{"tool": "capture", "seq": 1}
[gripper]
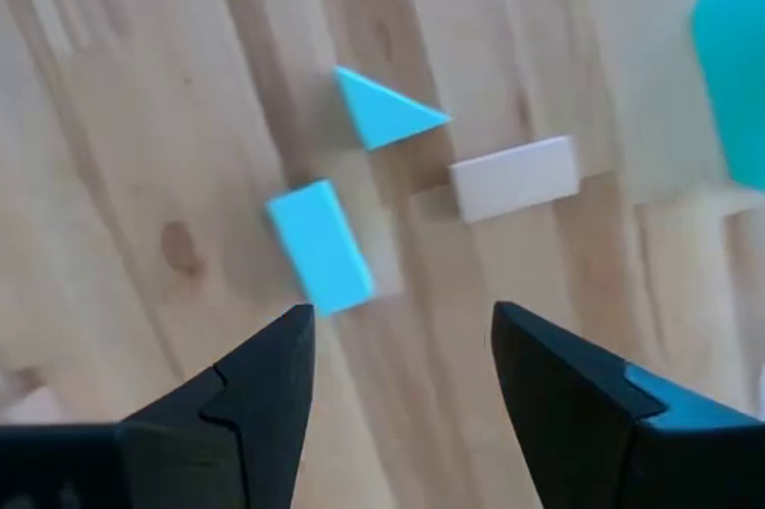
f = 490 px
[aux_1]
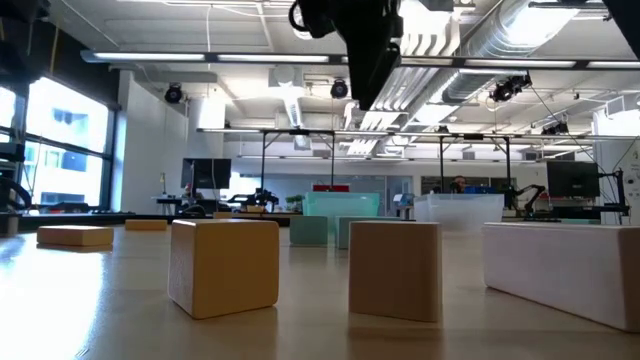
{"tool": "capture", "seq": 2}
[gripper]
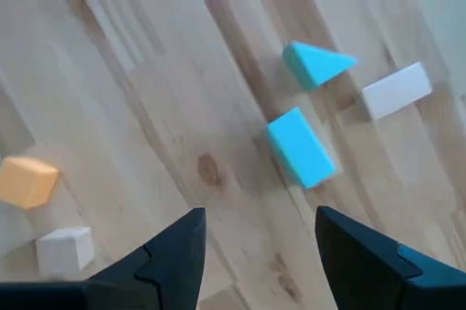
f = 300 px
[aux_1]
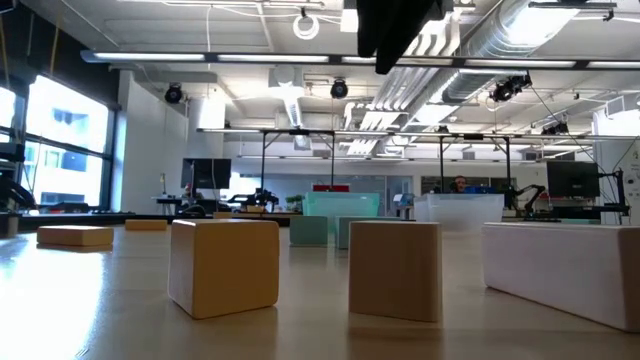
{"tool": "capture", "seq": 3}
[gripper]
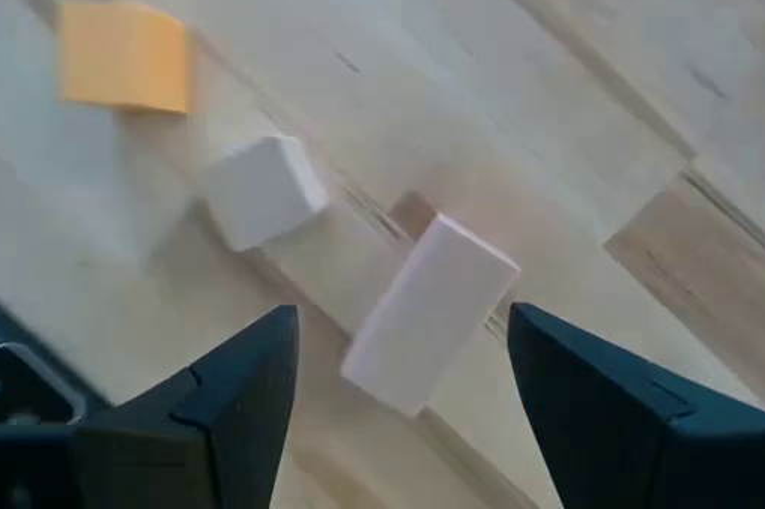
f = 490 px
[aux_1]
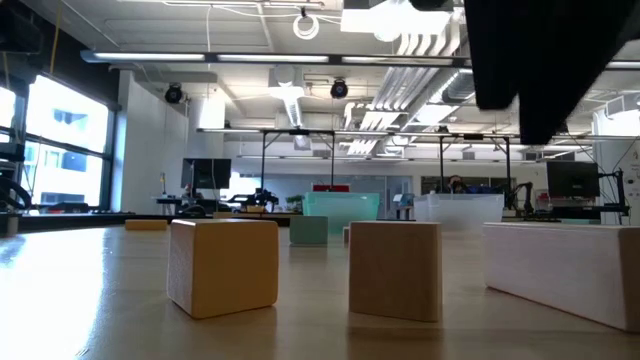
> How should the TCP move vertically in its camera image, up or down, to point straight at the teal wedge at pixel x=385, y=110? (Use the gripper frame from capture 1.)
up
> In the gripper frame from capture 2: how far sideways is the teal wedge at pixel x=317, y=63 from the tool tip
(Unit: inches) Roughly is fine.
2 right
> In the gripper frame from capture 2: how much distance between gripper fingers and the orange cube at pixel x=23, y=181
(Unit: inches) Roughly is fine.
8
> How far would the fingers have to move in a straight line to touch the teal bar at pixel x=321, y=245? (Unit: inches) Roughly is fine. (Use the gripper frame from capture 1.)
5
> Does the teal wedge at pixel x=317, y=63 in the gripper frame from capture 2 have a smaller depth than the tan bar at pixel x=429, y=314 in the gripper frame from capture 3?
no
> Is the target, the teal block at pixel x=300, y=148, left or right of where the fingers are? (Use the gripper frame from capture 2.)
right
